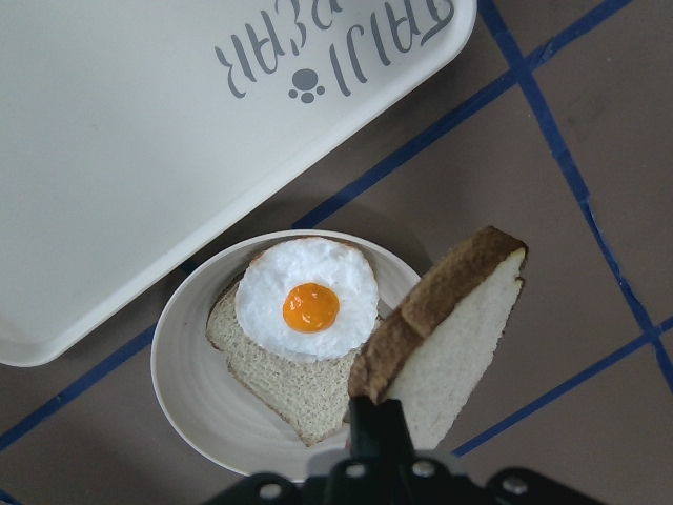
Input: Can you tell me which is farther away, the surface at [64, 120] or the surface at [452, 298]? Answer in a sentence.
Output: The surface at [64, 120] is farther.
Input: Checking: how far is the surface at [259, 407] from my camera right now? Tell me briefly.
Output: Looks like 363 mm.
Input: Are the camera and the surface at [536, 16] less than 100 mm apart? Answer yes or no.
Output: No.
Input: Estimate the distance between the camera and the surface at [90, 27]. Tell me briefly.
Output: Depth: 265 mm.
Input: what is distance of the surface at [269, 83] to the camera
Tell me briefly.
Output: Looks like 286 mm.
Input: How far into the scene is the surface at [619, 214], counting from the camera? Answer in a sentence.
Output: That's 344 mm.
